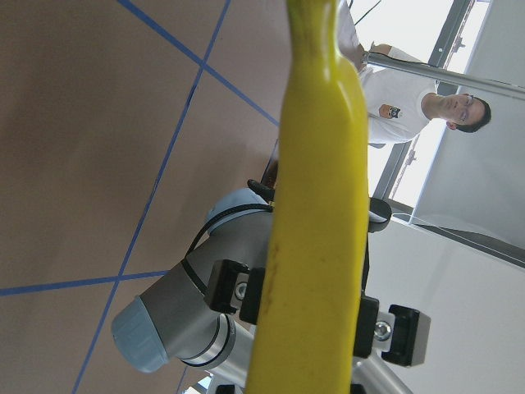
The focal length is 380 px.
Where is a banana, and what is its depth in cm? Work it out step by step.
Pixel: (303, 346)
Edges: (275, 195), (368, 205)
Size in pixels = √((368 − 275)² + (205 − 195)²) = 94 px
True size ≈ 2.8 cm
Distance from the camera = focal length × true size / size in pixels = 380 × 2.8 / 94 = 11.3 cm
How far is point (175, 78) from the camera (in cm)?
59.8
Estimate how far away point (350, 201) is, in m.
0.11
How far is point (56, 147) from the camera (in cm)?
46.9
